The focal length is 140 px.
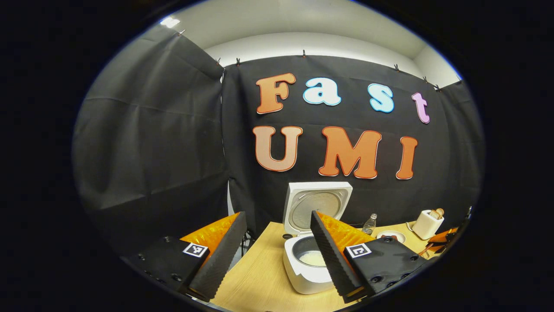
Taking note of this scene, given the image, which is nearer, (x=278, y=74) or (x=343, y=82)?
(x=343, y=82)

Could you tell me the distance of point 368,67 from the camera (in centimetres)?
61.0

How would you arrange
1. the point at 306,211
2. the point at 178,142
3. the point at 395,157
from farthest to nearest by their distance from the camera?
the point at 395,157 > the point at 178,142 > the point at 306,211

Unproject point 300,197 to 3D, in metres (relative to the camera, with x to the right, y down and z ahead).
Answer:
(0.071, 0.138, 0.404)

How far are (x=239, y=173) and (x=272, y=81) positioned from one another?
2.511ft

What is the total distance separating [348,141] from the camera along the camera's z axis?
69.5 centimetres

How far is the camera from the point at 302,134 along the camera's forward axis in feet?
2.53

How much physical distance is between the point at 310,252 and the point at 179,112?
0.96m

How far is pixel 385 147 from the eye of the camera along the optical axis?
0.64 meters

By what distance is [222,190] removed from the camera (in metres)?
0.88

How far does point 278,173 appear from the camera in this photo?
0.86 m

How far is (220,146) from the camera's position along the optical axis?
913 mm

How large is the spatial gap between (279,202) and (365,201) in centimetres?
56.1

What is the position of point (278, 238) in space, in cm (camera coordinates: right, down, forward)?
(0.5, 49.3, 62.9)

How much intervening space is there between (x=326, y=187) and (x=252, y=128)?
0.66 m

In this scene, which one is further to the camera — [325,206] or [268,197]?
[268,197]

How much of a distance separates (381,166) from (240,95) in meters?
1.09

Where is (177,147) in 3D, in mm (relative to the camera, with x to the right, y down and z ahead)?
(-485, -54, 542)

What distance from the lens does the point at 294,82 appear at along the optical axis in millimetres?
762

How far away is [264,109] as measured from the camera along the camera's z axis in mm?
832

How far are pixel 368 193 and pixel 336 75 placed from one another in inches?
34.33

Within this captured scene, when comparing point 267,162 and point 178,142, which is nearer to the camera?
point 178,142

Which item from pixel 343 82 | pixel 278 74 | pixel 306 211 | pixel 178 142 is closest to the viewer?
pixel 306 211
